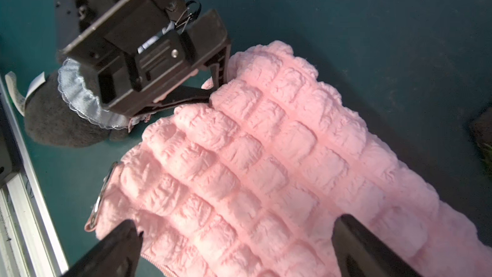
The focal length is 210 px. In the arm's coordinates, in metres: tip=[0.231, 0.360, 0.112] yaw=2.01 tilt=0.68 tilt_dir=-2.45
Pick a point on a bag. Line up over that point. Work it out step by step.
Bag: at (255, 180)
Going straight down, the gripper lands at: (242, 214)
Error right in the image ≈ 0.008 m
Error up in the image ≈ 0.019 m
Image right, in the arm's axes = (cos(yaw), sin(yaw)) = (cos(2.01), sin(2.01)) = (-0.425, 0.905)
Image up, in the arm's axes = (-sin(yaw), cos(yaw)) = (-0.905, -0.425)
Move = error right × image right + error up × image up = 0.008 × (-0.425, 0.905) + 0.019 × (-0.905, -0.425) = (-0.021, -0.001) m
Goal = tip + move = (0.231, 0.360) + (-0.021, -0.001) = (0.210, 0.359) m
Length of the move = √((-0.021)² + (-0.001)²) = 0.021 m
Lined up before the move (within 0.02 m)? 0.021 ≥ 0.02, so no
